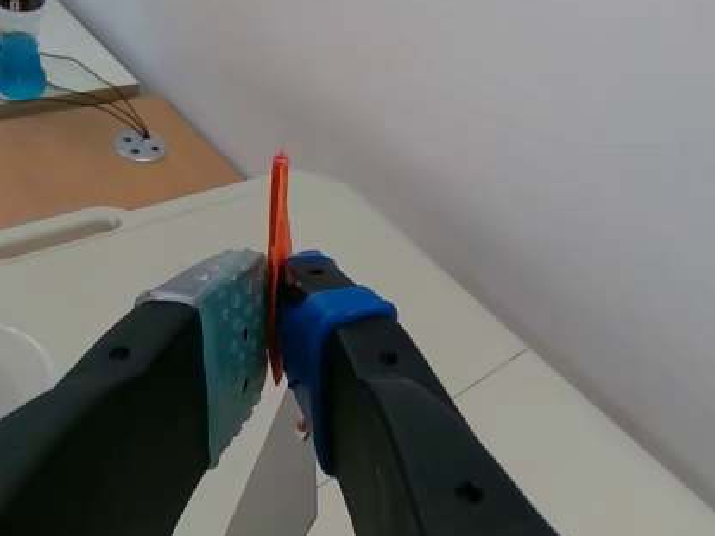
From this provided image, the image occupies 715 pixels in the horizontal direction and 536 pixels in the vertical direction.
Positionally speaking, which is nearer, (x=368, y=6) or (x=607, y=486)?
(x=607, y=486)

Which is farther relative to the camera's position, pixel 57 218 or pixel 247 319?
pixel 57 218

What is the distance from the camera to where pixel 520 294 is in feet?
2.310

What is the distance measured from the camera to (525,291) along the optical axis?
0.700 m

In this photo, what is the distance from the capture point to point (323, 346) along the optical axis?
10.2 centimetres

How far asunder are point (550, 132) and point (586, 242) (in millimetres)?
108

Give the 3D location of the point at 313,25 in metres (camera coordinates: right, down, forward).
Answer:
(-0.052, -0.287, 0.794)

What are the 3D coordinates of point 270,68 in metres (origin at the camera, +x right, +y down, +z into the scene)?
(-0.113, -0.259, 0.872)

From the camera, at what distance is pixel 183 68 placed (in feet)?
3.310

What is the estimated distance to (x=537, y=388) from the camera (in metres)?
0.516

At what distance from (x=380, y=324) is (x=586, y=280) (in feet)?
1.923

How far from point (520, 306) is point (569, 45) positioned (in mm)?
263

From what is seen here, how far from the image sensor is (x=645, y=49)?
0.543m

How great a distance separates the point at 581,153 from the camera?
2.000 feet

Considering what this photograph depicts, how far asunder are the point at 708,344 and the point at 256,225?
397 millimetres

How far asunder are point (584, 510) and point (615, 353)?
0.767 ft

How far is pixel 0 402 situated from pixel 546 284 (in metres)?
0.504

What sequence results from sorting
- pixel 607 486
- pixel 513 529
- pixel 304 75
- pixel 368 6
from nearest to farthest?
pixel 513 529 < pixel 607 486 < pixel 368 6 < pixel 304 75

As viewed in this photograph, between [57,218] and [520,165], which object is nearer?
[57,218]

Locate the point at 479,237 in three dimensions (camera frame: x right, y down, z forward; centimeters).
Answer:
(12.9, -3.2, 72.2)

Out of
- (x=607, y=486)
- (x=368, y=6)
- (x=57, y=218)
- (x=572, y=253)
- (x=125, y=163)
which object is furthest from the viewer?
(x=125, y=163)

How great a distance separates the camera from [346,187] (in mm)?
643

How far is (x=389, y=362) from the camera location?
0.305ft
